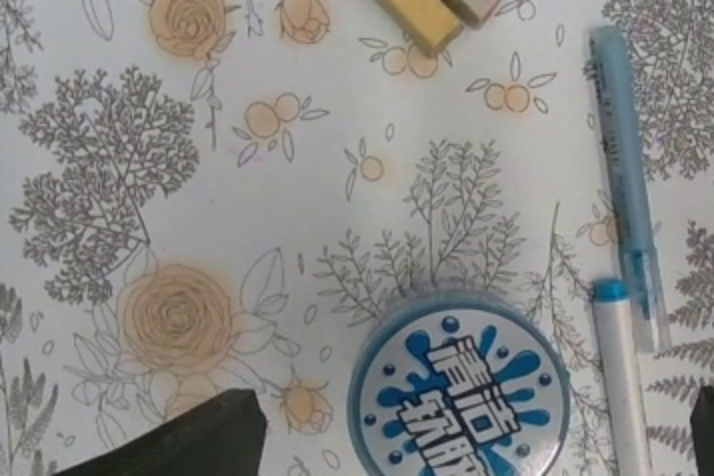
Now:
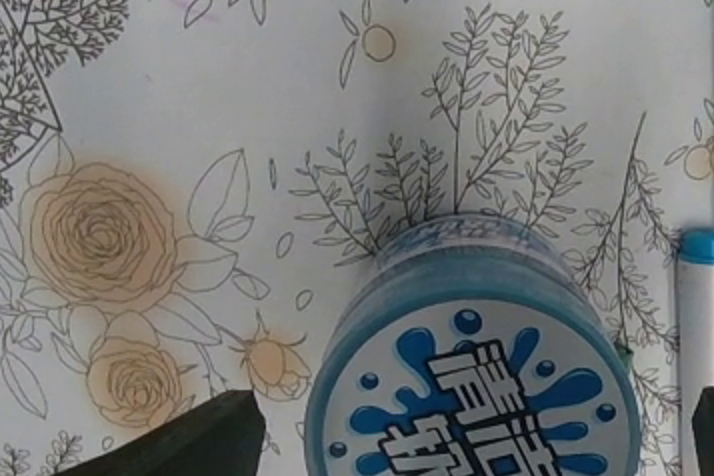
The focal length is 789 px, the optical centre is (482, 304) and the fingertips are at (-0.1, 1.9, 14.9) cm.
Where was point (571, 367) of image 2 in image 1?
[519, 349]
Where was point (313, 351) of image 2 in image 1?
[334, 391]
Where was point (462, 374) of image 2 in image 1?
[449, 361]
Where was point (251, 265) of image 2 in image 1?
[286, 330]
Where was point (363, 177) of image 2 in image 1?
[365, 261]
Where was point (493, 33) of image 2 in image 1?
[449, 156]
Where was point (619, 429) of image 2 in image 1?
[554, 391]
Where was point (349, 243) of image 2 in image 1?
[357, 309]
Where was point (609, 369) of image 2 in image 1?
[544, 350]
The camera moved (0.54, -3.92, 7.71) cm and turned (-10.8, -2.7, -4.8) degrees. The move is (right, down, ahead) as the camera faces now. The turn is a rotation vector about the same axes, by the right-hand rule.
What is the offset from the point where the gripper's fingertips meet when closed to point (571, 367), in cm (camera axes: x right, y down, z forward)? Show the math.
Match in image 1: (519, 349)
Lens distortion: small
Corrected for the turn = (519, 349) rotated by (10.8, 2.7, 4.8) degrees = (559, 204)
Disparity in y = 204 - 367 = -163 px
Pixels from centre = 204 - 304 = -100 px
Depth = (focal length * move down - pixels from centre * move ahead) / disparity = (789 * (-3.92) - (-100) * 7.71) / (-163) = (-3092.88 - (-771)) / (-163) = -2321.88 / (-163) = 14.2 cm
Right of the camera = (x - centre x) * depth / focal length = (571 - 482) * 14.2 / 789 = 1.6 cm
Down from the camera = (y - centre y) * depth / focal length = (367 - 304) * 14.2 / 789 = 1.1 cm
From the fingertips = (right, down, depth) - fingertips = (1.6, 1.1, 14.2) - (-0.1, 1.9, 14.9) = (1.7, -0.8, -0.7) cm
Between the fingers? maybe
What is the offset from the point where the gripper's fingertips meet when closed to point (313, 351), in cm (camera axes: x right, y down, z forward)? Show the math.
Match in image 1: (334, 391)
Lens distortion: small
Corrected for the turn = (334, 391) rotated by (10.8, 2.7, 4.8) degrees = (372, 231)
Disparity in y = 231 - 351 = -120 px
Pixels from centre = 231 - 304 = -73 px
Depth = (focal length * move down - pixels from centre * move ahead) / disparity = (789 * (-3.92) - (-73) * 7.71) / (-120) = (-3092.88 - (-562.83)) / (-120) = -2530.05 / (-120) = 21.1 cm
Right of the camera = (x - centre x) * depth / focal length = (313 - 482) * 21.1 / 789 = -4.5 cm
Down from the camera = (y - centre y) * depth / focal length = (351 - 304) * 21.1 / 789 = 1.3 cm
From the fingertips = (right, down, depth) - fingertips = (-4.5, 1.3, 21.1) - (-0.1, 1.9, 14.9) = (-4.4, -0.6, 6.2) cm
Between the fingers? no
